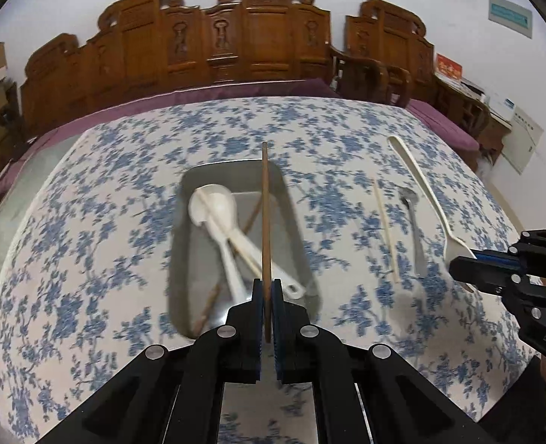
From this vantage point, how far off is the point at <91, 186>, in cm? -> 33.3 cm
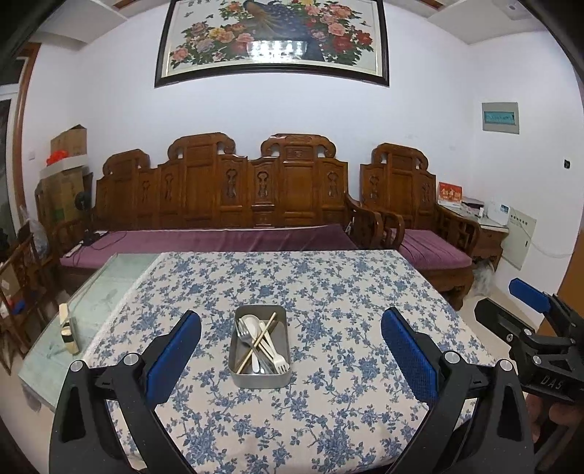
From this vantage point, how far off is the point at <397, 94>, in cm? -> 131.2 cm
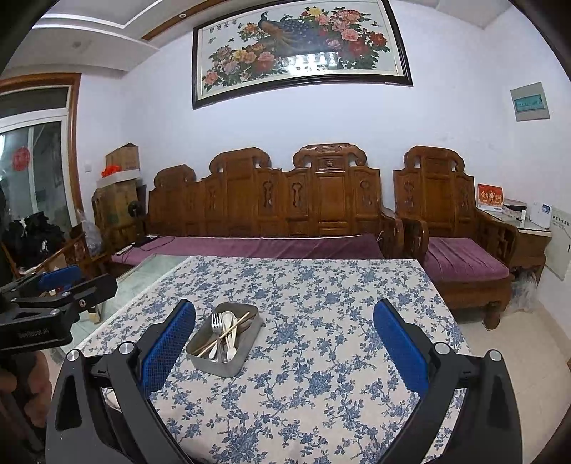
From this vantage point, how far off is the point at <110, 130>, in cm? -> 171.7 cm
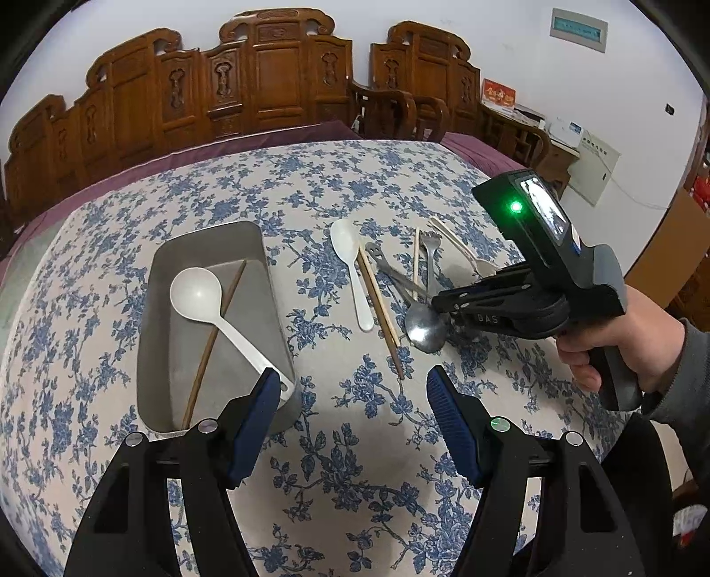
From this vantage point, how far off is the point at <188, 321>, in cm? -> 24.1 cm
